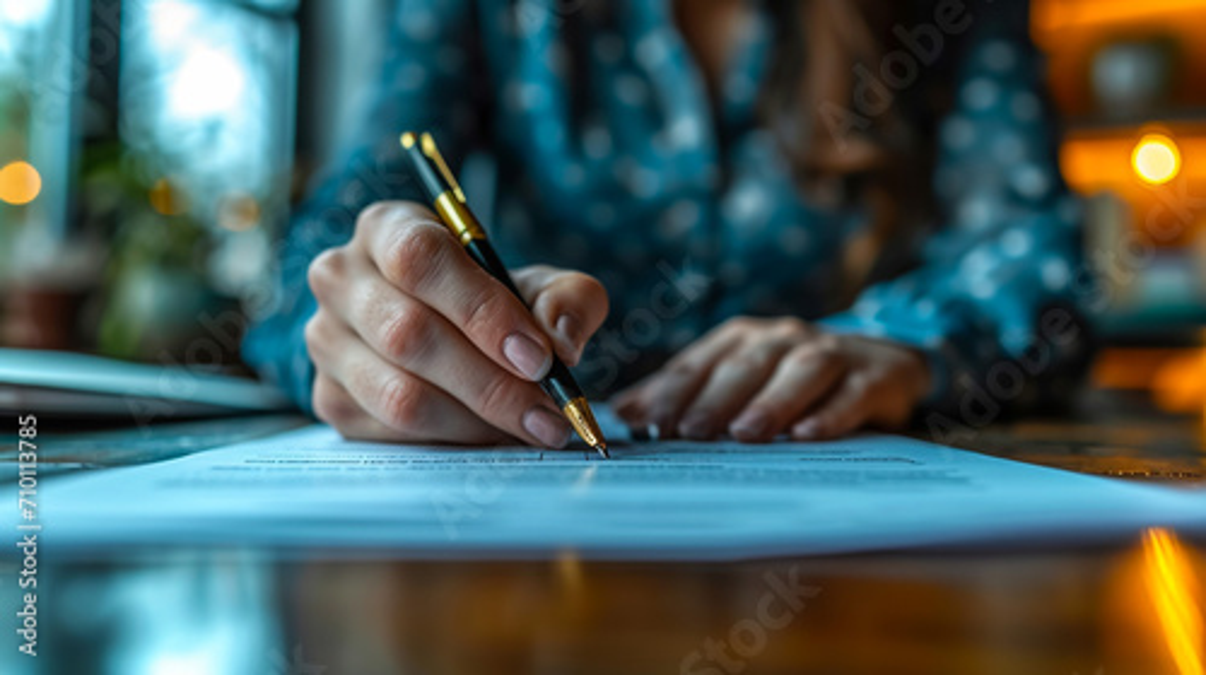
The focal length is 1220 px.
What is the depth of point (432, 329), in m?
0.39
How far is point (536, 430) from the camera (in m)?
0.37
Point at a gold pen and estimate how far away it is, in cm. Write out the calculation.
Pixel: (498, 271)
Edges: (408, 131), (606, 456)
Span in pixels = √((606 − 408)² + (456 − 131)²) = 381 px
True span ≈ 12.5 cm
Depth = focal length × true span / span in pixels = 1220 × 12.5 / 381 = 40.0 cm
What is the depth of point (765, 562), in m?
0.24
